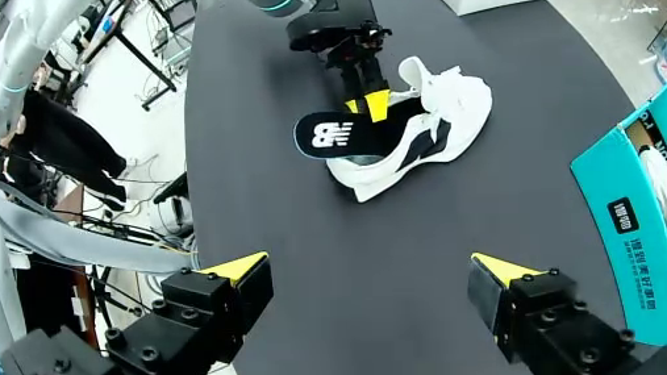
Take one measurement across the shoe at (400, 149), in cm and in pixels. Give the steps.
Actual size: about 24.9 cm
Edge pixels: (360, 202), (459, 73)
Size in pixels = sqrt((459 - 360)^2 + (202 - 73)^2) = 163 px
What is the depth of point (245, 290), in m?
0.086
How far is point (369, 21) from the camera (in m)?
0.294
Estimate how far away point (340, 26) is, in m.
0.281
